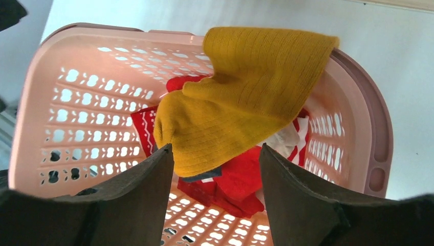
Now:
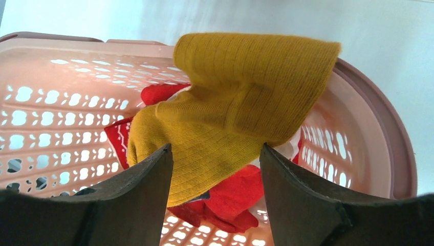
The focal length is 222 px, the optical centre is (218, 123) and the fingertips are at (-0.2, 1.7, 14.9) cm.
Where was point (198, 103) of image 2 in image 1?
[219, 84]
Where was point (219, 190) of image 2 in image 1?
[230, 171]
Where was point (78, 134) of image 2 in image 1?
[109, 116]
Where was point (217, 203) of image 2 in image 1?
[227, 183]
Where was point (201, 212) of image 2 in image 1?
[212, 194]
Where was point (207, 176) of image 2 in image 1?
[220, 153]
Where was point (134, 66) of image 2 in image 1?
[166, 55]
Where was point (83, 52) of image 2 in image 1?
[126, 40]
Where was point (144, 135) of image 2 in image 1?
[170, 114]
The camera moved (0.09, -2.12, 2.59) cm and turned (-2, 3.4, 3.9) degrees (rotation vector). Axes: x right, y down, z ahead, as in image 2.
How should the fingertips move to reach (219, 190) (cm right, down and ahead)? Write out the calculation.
Match in image 1: (230, 171)
Lens distortion: small
Without the rotation = (230, 171) rotated by (2, -3.4, -3.9) degrees = (220, 162)
Disparity in y = 162 − 190 = -28 px
Pixels from centre = 162 − 123 = 39 px
Depth = (focal length × move down − pixels from centre × move ahead) / disparity = (222 × (-2.12) − 39 × 2.59) / (-28) = (-470.64 − 101.01) / (-28) = -571.65 / (-28) = 20.4 cm
Right of the camera = (x − centre x) × depth / focal length = (219 − 218) × 20.4 / 222 = 0.1 cm
Down from the camera = (y − centre y) × depth / focal length = (190 − 123) × 20.4 / 222 = 6.2 cm
From the fingertips = (right, down, depth) − fingertips = (0.1, 6.2, 20.4) − (-0.2, 1.7, 14.9) = (0.3, 4.5, 5.5) cm
Is that point where the fingertips would close? no
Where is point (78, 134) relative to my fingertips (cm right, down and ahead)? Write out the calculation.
Match in image 1: (109, 116)
Lens distortion: small
Without the rotation = (109, 116) rotated by (2, -3.4, -3.9) degrees = (92, 116)
Disparity in y = 116 − 134 = -18 px
Pixels from centre = 116 − 123 = -7 px
Depth = (focal length × move down − pixels from centre × move ahead) / disparity = (222 × (-2.12) − (-7) × 2.59) / (-18) = (-470.64 − (-18.13)) / (-18) = -452.51 / (-18) = 25.1 cm
Right of the camera ≈ -16.1 cm
Down from the camera ≈ 1.3 cm
From the fingertips = (right, down, depth) − fingertips = (-16.1, 1.3, 25.1) − (-0.2, 1.7, 14.9) = (-15.9, -0.4, 10.2) cm
Is that point where the fingertips would close? no
